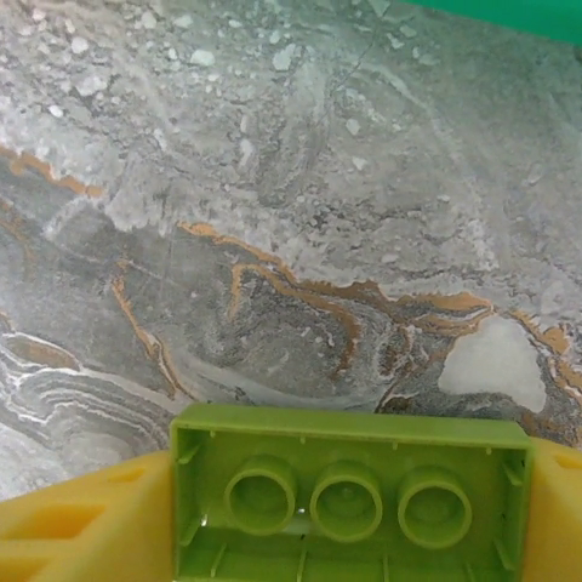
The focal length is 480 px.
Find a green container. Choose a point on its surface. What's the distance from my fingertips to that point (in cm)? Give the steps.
Where the fingertips would meet: pixel (344, 470), depth ~ 9.3 cm
Green container: pixel (306, 496), depth ~ 8.9 cm
Forward = object depth - fingertip depth = 8.9 - 9.3 = -0.4 cm
Right of the fingertips ~ -0.7 cm
Down from the fingertips ~ 0.3 cm
Total distance = sqrt(forward**2 + right**2 + down**2) = sqrt((-0.4)**2 + (-0.7)**2 + 0.3**2) = 0.9 cm
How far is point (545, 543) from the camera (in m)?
0.076
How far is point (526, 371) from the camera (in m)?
0.093
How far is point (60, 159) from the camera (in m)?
0.094
